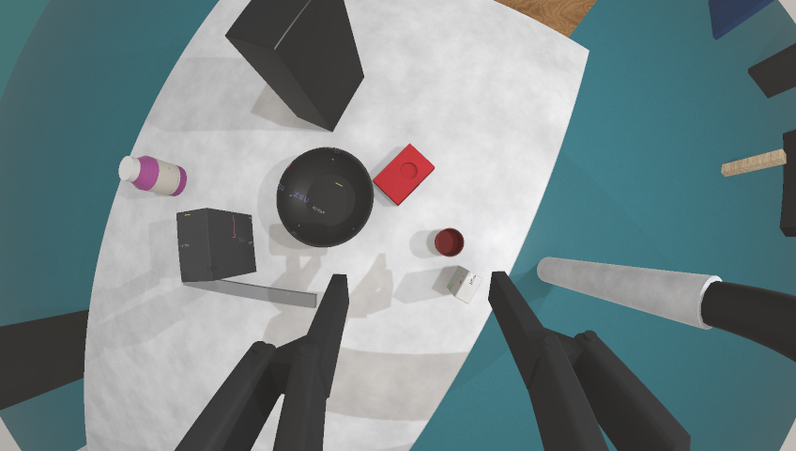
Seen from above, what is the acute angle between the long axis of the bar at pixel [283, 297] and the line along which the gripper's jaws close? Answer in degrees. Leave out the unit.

5

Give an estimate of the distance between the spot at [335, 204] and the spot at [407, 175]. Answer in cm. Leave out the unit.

9

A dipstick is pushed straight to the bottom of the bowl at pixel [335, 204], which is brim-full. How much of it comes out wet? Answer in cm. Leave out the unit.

3

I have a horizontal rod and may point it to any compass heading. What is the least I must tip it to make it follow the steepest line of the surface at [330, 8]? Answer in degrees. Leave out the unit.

90

